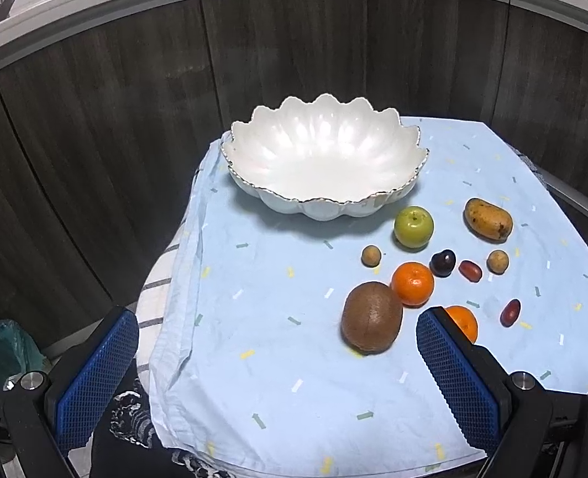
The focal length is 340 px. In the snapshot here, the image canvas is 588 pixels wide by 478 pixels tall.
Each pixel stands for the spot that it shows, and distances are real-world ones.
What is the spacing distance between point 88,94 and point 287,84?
1.420 ft

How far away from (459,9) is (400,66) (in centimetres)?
23.5

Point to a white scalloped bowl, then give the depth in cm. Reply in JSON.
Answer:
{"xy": [325, 163], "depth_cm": 51.5}

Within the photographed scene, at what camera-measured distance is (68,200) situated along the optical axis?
0.553 m

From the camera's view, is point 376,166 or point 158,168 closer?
point 376,166

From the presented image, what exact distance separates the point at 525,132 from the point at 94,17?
2.725ft

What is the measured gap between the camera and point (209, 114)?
2.113 feet

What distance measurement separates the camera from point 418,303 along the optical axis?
0.323 meters

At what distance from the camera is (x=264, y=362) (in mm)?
300

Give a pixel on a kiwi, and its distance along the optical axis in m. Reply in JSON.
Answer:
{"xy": [372, 316], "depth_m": 0.282}

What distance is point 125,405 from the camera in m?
0.265

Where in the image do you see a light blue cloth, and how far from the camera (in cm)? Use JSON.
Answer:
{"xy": [282, 367], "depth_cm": 29.6}

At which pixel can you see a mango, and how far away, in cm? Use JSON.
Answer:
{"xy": [488, 218], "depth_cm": 37.4}

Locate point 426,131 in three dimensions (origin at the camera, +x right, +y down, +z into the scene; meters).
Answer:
(0.254, -0.199, 0.585)

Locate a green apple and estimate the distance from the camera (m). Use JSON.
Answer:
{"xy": [414, 227], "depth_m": 0.368}

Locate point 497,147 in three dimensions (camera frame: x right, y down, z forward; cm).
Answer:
(37.4, -15.8, 52.7)

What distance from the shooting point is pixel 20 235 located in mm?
513

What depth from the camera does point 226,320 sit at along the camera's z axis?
332 mm

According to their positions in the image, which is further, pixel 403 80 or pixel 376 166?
pixel 403 80

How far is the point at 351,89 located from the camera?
2.762 ft

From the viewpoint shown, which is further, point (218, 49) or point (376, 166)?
point (218, 49)

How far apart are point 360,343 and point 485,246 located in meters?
0.222
